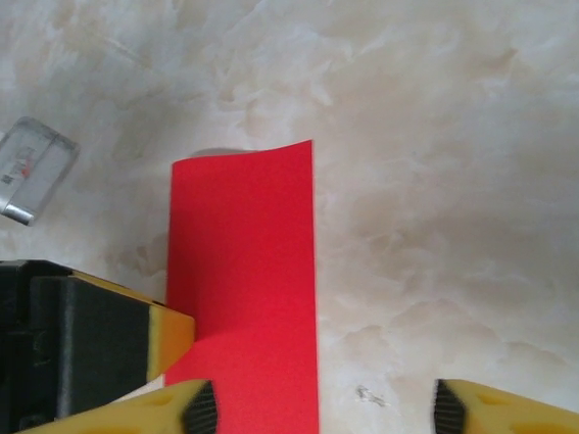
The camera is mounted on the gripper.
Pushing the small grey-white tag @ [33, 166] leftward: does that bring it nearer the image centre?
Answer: no
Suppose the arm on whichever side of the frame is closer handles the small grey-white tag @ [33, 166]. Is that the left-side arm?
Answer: yes
